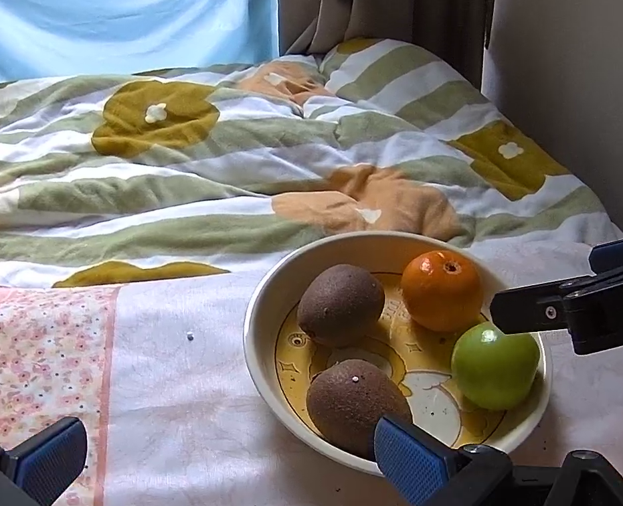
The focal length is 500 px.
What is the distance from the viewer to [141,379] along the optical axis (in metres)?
0.300

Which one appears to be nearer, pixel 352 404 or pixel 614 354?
pixel 352 404

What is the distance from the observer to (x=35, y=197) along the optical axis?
2.376 ft

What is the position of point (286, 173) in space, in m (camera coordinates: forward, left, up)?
(0.804, 0.039, 0.128)

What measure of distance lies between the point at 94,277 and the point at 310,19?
925 millimetres

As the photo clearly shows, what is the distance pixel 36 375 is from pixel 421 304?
0.858 feet

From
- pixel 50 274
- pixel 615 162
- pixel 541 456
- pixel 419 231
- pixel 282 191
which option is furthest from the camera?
pixel 615 162

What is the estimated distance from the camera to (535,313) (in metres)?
0.192

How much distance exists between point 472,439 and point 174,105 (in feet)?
2.708

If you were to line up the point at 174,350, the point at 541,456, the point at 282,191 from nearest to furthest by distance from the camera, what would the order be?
the point at 541,456 → the point at 174,350 → the point at 282,191

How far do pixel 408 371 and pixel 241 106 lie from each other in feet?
2.283

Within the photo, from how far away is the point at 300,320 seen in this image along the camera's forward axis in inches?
12.09

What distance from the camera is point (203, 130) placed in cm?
85.0

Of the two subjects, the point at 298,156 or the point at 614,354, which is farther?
the point at 298,156

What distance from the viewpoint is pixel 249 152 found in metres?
0.821

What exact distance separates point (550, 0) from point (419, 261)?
1.086 meters

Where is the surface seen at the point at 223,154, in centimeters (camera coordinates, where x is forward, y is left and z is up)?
(82.3, 14.4, 16.8)

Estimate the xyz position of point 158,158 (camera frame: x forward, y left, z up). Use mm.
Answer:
(833, 261, 169)

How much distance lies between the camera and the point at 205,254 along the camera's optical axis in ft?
2.171

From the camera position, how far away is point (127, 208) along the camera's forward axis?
2.442ft

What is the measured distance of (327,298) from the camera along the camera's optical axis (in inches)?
12.05

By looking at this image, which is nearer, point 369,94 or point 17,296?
point 17,296

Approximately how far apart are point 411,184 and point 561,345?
18.73 inches
